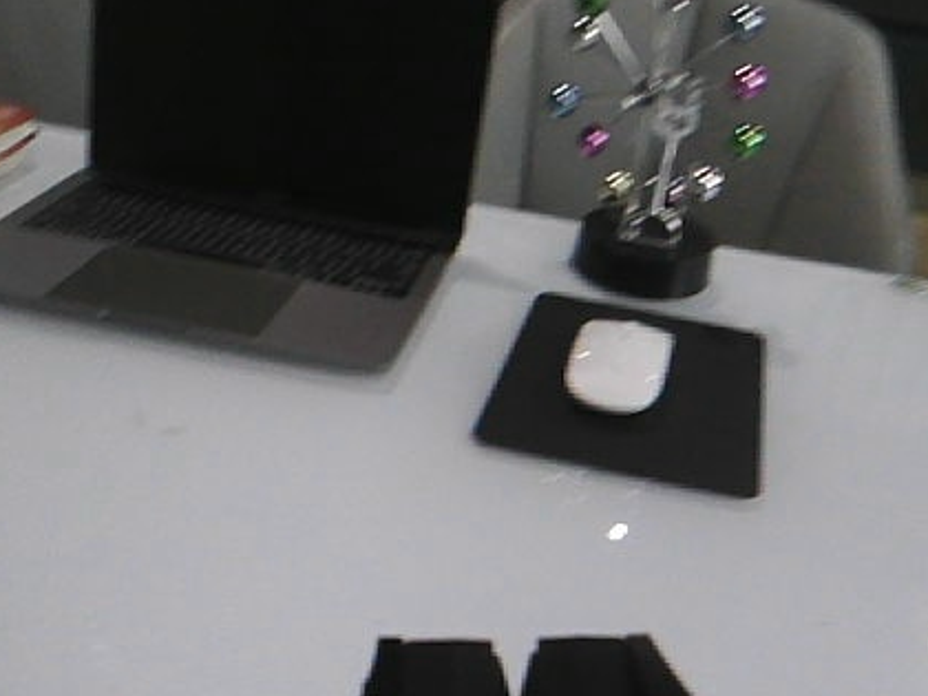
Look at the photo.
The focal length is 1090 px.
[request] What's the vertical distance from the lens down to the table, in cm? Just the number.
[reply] 33.8
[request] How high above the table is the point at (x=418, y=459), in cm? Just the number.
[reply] 0.0
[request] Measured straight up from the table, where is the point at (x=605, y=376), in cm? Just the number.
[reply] 2.2
